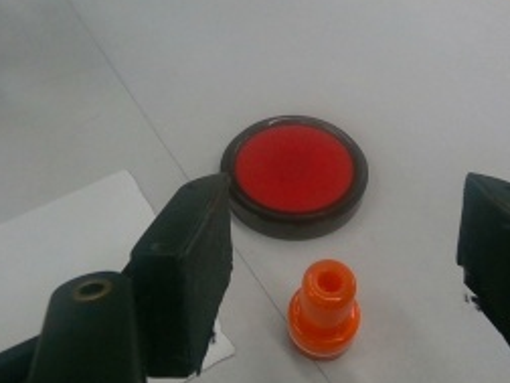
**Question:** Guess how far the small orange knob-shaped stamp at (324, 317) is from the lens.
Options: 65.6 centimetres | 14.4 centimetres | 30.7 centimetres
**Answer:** 14.4 centimetres

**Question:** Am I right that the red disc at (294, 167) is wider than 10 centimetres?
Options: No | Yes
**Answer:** No

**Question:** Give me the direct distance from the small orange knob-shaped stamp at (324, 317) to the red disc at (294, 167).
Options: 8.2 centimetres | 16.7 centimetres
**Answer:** 8.2 centimetres

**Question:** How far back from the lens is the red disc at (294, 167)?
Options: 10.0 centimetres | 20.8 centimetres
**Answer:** 20.8 centimetres

